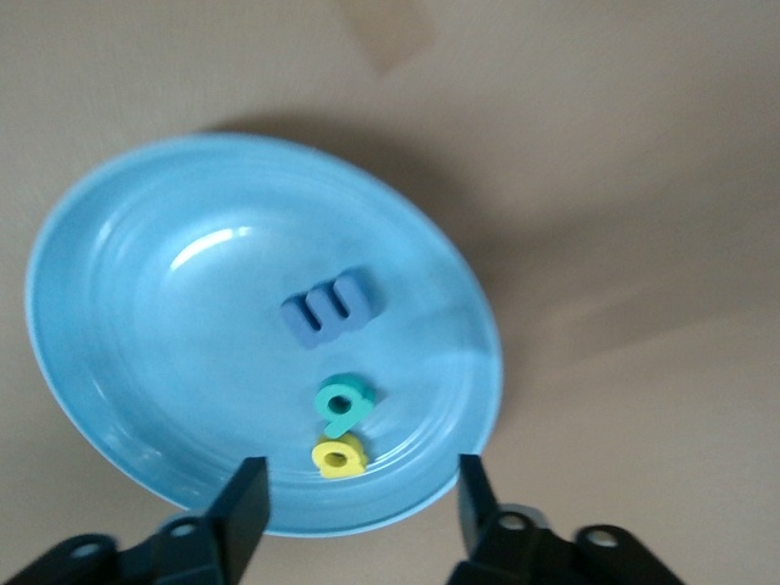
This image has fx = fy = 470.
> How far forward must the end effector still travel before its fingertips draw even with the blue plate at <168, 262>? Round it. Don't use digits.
Four centimetres
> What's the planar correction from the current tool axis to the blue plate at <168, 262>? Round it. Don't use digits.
Nine centimetres left; seven centimetres up
